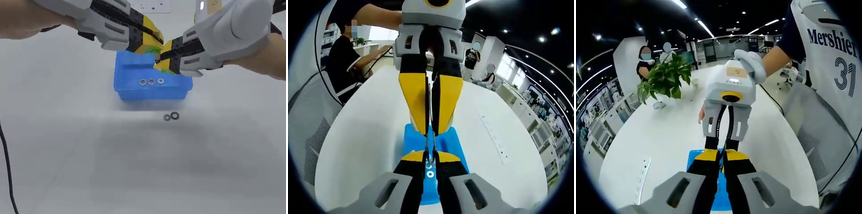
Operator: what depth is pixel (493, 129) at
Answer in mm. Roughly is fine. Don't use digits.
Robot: three hundred sixty-two millimetres
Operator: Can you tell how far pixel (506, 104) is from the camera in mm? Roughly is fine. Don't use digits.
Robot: seven hundred forty-seven millimetres
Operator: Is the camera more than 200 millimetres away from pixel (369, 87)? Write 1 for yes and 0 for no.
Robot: 1
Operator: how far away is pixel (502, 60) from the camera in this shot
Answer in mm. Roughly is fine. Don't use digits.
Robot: three thousand eighty-eight millimetres
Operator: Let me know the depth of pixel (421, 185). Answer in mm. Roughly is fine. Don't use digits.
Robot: fifty millimetres
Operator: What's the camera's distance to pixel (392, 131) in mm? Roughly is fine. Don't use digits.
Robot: two hundred thirty-four millimetres
